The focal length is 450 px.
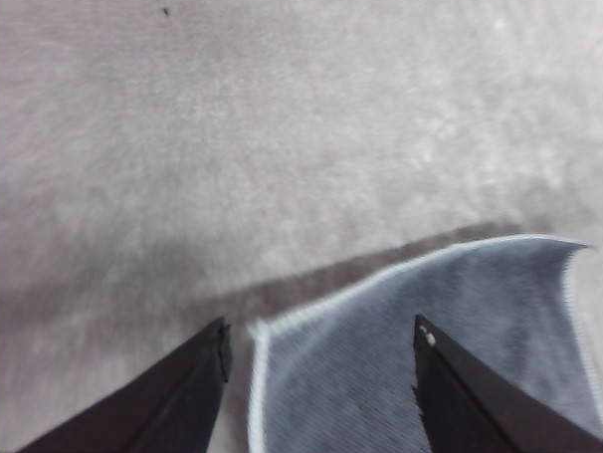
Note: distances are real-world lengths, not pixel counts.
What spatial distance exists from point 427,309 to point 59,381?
6.71 inches

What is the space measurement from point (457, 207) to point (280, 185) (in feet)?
0.403

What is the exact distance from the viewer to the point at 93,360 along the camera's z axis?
0.505ft

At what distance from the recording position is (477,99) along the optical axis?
31.1 centimetres

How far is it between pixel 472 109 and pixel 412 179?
8.9 centimetres

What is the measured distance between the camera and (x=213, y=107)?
0.655ft

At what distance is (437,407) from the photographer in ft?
0.331

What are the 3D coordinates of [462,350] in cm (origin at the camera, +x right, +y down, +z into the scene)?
(3.8, 2.9, 10.5)

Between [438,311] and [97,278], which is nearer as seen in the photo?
[97,278]

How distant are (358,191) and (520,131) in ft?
0.572

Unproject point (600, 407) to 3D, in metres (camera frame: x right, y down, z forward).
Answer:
(0.206, 0.125, 0.305)

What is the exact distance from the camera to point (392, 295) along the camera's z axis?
229 millimetres

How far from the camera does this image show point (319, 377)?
0.196 meters

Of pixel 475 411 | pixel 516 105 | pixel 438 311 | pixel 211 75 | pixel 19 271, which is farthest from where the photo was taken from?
pixel 516 105

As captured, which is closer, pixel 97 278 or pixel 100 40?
pixel 97 278

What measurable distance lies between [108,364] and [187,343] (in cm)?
6.4

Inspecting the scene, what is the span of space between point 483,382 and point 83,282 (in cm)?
13.0

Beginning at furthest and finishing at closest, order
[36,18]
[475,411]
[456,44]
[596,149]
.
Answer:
1. [596,149]
2. [456,44]
3. [36,18]
4. [475,411]

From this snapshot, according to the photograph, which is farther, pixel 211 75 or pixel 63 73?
pixel 211 75

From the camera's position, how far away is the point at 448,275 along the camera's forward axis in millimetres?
254

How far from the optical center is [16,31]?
16.5cm

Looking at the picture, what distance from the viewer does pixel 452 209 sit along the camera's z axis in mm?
269

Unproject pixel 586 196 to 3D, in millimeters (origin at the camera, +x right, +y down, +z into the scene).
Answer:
(235, -25, 365)
